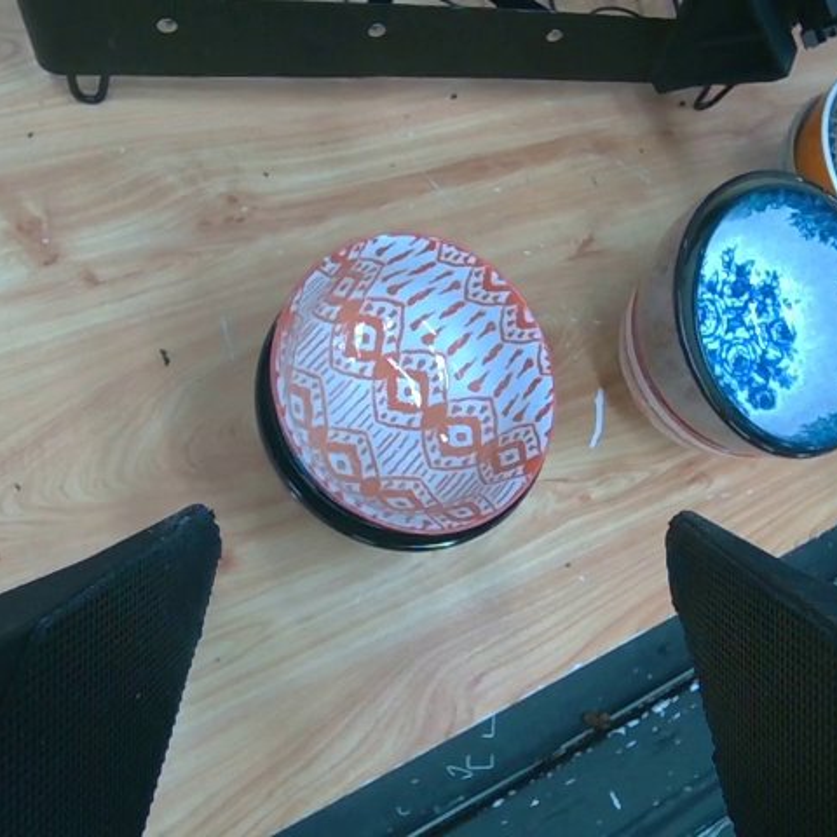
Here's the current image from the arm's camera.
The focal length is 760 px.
The fingertips would draw even with the red-patterned bowl located at <410, 356> after a forward move of 6.1 inches.
From the hand's current position, the red-patterned bowl located at <410, 356> is to the left.
